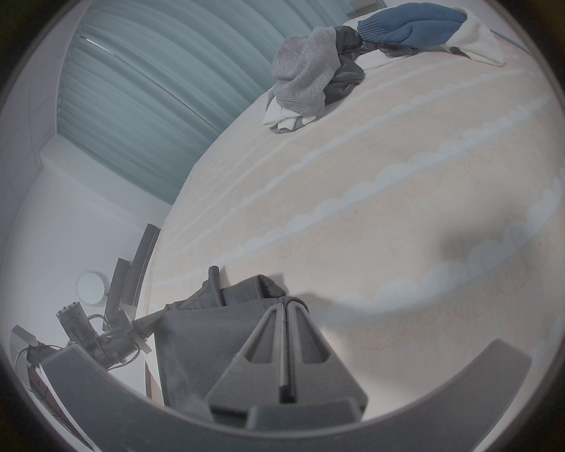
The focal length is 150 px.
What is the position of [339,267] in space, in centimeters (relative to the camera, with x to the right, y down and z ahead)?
(3.8, 2.7, 9.7)

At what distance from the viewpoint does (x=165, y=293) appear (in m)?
0.318

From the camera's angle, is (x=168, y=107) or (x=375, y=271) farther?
(x=168, y=107)

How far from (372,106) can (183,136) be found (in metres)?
1.828

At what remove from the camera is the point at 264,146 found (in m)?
0.275

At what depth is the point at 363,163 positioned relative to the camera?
0.384 feet

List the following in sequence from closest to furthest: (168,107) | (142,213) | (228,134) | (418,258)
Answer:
(418,258)
(228,134)
(168,107)
(142,213)

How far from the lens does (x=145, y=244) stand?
173.7 centimetres

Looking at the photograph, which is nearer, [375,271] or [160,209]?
[375,271]

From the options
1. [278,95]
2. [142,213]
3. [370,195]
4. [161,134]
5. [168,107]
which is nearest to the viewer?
[370,195]

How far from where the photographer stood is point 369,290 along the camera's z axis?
0.258ft

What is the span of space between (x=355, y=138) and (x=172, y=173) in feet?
7.485

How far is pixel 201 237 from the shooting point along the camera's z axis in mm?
284

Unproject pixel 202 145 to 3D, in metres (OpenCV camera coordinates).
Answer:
(-0.866, -0.873, 1.402)

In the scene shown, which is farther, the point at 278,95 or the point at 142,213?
the point at 142,213

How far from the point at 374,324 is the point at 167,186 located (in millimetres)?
2603

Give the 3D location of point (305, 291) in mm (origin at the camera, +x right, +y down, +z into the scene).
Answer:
(17, 47, 105)

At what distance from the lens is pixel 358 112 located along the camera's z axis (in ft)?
0.490

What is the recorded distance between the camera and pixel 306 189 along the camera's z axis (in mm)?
149

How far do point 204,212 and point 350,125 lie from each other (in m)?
0.338

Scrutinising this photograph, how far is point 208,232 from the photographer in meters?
0.269

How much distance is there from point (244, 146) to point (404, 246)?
0.407m

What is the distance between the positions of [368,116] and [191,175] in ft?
3.937
